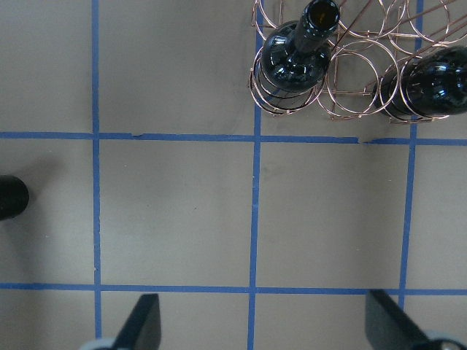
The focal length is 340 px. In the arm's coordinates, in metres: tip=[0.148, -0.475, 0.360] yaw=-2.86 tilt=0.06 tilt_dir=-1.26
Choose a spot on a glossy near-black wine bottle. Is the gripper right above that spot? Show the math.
Glossy near-black wine bottle: at (295, 55)
Where the gripper would land: (244, 203)
Gap right in the picture ≈ 0.047 m
Gap up in the picture ≈ 0.166 m
Picture right, in the arm's axes = (cos(yaw), sin(yaw)) = (cos(-2.86), sin(-2.86)) = (-0.961, -0.278)
Picture up, in the arm's axes = (-sin(yaw), cos(yaw)) = (0.278, -0.961)
Move = gap right × picture right + gap up × picture up = 0.047 × (-0.961, -0.278) + 0.166 × (0.278, -0.961) = (0.001, -0.173) m
Target = tip + move = (0.148, -0.475) + (0.001, -0.173) = (0.149, -0.648) m
Length of the move = √(0.001² + (-0.173)²) = 0.173 m
Lined up (within 0.02 m)? 0.173 ≥ 0.02, so no
